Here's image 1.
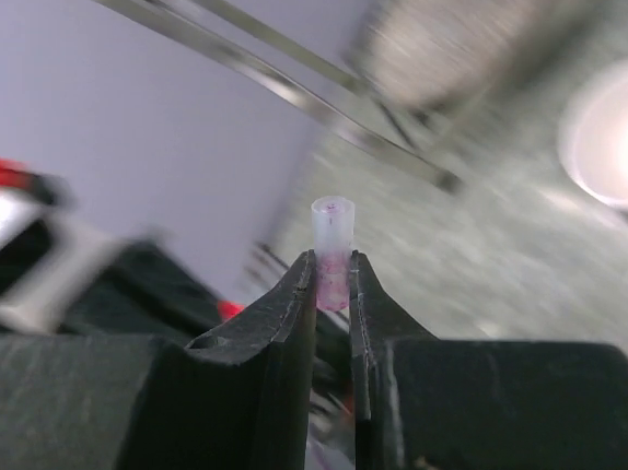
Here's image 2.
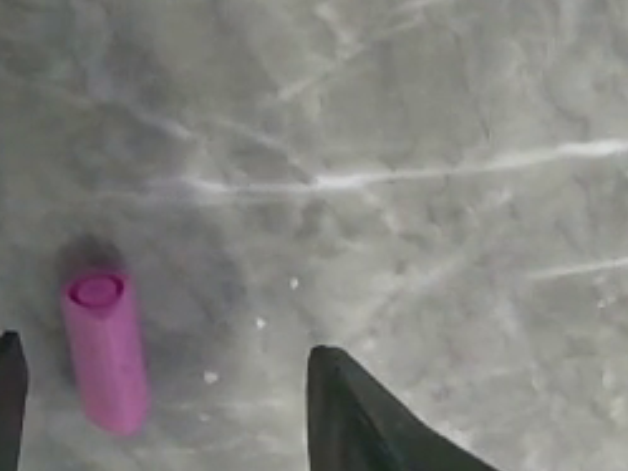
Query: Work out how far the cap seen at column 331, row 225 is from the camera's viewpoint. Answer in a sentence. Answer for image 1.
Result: The depth is 13.7 cm.
